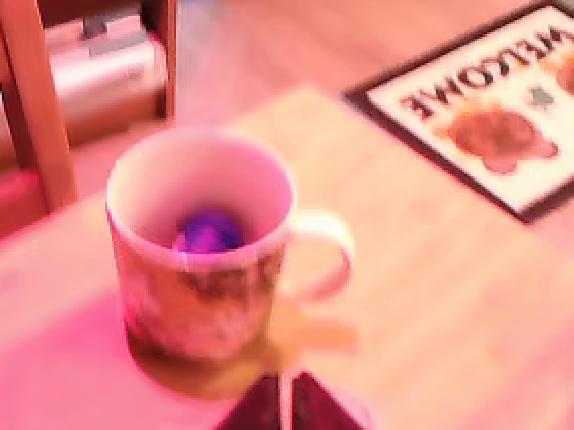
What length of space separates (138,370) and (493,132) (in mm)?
1383

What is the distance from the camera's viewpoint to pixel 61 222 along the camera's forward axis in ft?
1.559

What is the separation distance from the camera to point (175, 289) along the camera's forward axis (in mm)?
372

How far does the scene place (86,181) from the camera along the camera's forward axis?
4.923 ft

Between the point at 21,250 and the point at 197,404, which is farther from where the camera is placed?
the point at 21,250

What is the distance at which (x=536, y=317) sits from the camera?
45.9 cm

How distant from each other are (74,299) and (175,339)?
69 mm

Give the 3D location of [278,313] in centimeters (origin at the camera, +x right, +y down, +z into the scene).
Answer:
(-0.4, 4.8, 44.6)

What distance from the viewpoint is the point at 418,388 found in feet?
1.387

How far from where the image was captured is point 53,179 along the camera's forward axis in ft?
2.190

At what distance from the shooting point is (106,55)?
1477mm

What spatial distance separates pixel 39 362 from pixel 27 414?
2.7 cm

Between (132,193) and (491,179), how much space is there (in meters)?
1.283

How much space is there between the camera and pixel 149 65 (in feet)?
5.007

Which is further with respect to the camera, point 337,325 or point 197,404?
point 337,325

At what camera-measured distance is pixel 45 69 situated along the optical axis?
24.50 inches

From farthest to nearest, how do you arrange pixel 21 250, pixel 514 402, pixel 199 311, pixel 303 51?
pixel 303 51 > pixel 21 250 > pixel 514 402 > pixel 199 311

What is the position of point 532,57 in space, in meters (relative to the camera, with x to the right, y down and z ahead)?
(0.499, -0.321, 1.888)

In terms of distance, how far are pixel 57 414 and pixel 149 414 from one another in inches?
1.56

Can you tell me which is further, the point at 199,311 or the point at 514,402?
the point at 514,402

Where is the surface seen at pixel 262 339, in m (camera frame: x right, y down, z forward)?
(-0.012, 0.059, 0.434)

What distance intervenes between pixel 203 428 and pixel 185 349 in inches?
1.38

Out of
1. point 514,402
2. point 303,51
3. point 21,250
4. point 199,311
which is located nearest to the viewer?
point 199,311
